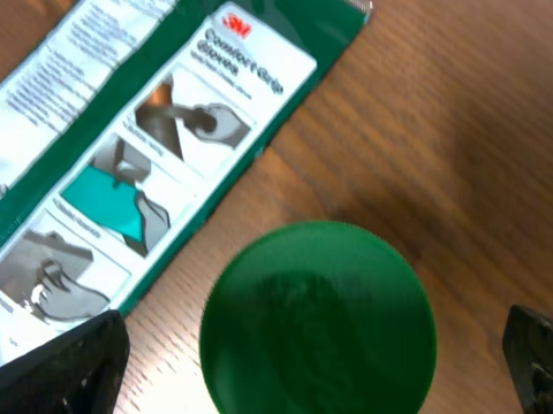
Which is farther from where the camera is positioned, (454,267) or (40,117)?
(40,117)

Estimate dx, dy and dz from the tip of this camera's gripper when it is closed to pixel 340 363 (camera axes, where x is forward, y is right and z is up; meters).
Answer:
(0.006, 0.009, -0.008)

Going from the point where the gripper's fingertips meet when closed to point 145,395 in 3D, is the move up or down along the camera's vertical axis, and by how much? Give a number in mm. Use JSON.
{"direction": "down", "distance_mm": 55}

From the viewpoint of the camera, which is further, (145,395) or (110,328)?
(145,395)

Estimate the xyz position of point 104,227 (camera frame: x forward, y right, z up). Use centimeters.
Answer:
(18.4, -8.1, -0.9)

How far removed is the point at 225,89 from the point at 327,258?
4.85 inches

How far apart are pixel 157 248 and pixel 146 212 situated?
0.060 ft

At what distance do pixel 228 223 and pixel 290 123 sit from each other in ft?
0.206

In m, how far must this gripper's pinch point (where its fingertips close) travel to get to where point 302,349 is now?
0.009

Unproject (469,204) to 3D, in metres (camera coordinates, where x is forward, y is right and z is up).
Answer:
(0.185, 0.100, 0.002)

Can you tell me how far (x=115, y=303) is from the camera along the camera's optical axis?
0.181m

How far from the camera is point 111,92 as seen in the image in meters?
0.198

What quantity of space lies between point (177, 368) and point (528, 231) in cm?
18.8

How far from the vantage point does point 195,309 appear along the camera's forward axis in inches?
7.39

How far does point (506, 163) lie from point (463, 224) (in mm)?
41

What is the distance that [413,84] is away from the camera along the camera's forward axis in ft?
0.654

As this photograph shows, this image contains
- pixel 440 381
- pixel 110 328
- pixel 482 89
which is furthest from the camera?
pixel 482 89

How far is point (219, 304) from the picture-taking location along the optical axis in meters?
0.107

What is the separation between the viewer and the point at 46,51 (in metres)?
0.214

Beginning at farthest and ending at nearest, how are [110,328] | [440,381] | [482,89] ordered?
[482,89] → [440,381] → [110,328]

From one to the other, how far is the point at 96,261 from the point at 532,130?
0.760ft

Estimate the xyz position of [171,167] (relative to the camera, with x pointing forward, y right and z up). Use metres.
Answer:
(0.188, -0.051, 0.020)

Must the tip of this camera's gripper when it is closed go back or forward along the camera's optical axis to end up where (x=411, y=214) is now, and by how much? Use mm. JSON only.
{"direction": "forward", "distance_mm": 92}

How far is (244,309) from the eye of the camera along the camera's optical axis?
0.106 meters

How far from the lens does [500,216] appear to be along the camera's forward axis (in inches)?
7.18

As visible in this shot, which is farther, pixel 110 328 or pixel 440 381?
pixel 440 381

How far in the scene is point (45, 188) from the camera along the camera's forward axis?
7.47 inches
